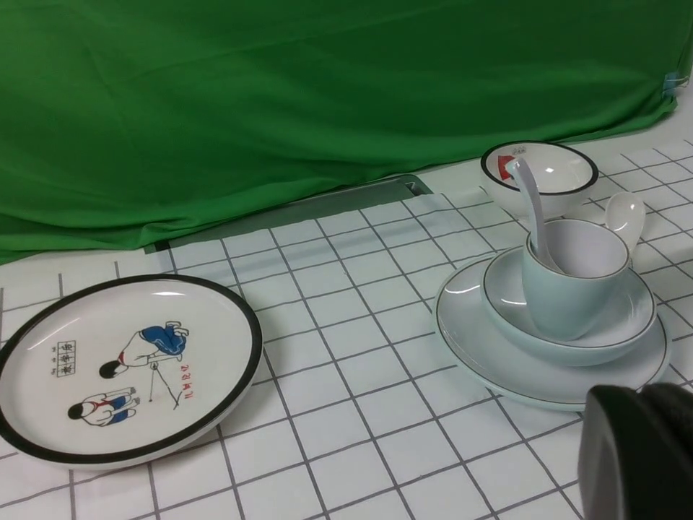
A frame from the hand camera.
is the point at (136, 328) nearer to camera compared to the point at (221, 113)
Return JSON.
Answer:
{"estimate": true}
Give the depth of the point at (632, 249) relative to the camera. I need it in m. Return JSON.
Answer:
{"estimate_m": 0.612}
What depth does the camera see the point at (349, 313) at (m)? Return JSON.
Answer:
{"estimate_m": 0.545}
